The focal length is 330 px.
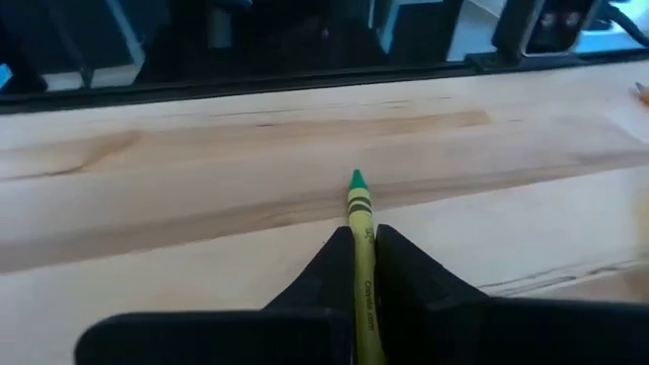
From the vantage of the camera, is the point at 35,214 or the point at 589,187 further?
the point at 589,187

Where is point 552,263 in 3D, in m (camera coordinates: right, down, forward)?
(0.077, 0.027, 0.113)

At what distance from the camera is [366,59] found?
0.705 ft

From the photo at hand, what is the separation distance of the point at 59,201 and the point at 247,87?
104 millimetres

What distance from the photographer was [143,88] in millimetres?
179

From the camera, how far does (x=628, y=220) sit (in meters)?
0.128

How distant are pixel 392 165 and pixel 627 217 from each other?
0.094m

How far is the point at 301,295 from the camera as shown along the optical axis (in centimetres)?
6.3

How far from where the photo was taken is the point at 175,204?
12.3 cm

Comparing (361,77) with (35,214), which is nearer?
(35,214)

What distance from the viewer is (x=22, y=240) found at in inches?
4.27

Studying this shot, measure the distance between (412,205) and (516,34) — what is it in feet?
0.531

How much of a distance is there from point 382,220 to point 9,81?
8.35 inches

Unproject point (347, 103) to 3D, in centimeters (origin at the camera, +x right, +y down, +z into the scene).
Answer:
(0.9, -4.4, 17.9)

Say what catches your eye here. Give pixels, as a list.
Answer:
- green crayon [361, 274]

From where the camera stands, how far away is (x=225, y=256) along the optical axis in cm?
10.9

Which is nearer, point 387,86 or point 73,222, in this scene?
point 73,222

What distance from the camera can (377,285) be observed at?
93 mm
